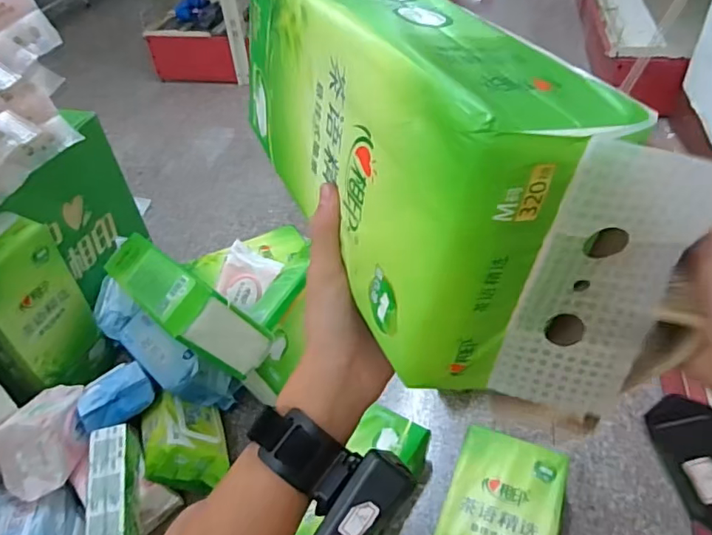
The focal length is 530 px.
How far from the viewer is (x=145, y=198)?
1.544 meters

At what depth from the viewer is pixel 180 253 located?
1.369 meters

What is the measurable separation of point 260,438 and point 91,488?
591mm

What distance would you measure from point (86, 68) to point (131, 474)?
5.804ft

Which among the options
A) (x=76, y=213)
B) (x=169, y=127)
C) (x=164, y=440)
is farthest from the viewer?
(x=169, y=127)

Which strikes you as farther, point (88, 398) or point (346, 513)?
point (88, 398)

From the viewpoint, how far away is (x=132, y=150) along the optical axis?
5.694 feet

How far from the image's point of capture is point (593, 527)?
32.18 inches

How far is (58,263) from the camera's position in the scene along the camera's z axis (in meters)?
0.939

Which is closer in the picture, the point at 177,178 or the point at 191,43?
the point at 177,178

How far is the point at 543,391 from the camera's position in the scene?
286 millimetres

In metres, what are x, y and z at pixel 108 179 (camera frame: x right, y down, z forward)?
(-0.524, -0.186, 1.128)

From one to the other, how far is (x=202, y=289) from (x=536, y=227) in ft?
2.109

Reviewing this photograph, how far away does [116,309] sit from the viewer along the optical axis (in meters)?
1.093

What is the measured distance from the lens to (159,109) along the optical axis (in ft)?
6.522

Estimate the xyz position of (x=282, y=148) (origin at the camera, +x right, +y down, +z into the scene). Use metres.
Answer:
(-0.058, -0.095, 0.423)

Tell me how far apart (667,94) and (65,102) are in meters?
1.948

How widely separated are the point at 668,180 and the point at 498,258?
0.071m

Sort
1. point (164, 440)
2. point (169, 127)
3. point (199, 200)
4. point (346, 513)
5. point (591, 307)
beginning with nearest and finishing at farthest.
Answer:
point (591, 307)
point (346, 513)
point (164, 440)
point (199, 200)
point (169, 127)

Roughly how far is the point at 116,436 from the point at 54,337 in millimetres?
272

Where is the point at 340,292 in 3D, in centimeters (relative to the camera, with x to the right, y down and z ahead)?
(-0.9, 1.6, 33.3)

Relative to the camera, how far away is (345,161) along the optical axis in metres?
0.312

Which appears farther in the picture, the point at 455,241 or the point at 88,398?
the point at 88,398
